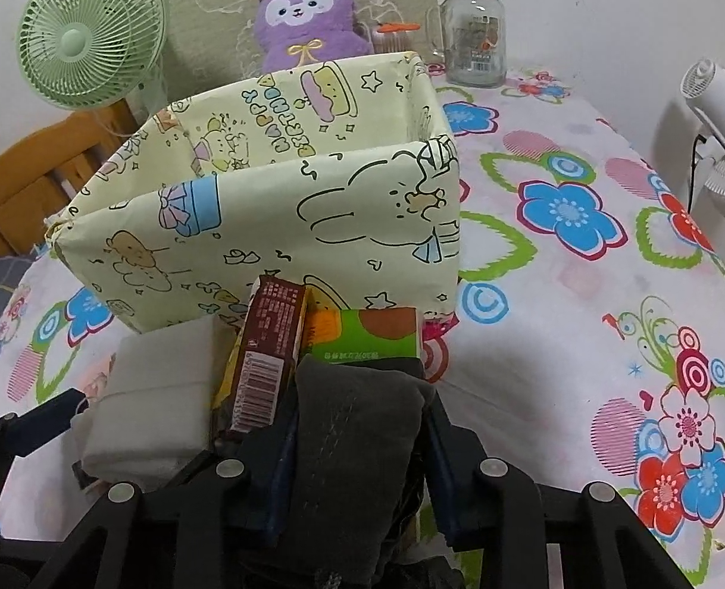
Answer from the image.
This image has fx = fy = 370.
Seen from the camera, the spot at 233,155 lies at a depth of 26.4 cm.
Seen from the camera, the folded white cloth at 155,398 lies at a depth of 13.6 cm.
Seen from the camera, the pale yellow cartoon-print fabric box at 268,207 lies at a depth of 11.8 cm.
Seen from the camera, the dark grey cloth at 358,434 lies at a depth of 9.0 cm.
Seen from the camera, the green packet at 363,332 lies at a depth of 15.6 cm.
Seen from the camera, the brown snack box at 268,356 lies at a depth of 13.0 cm.
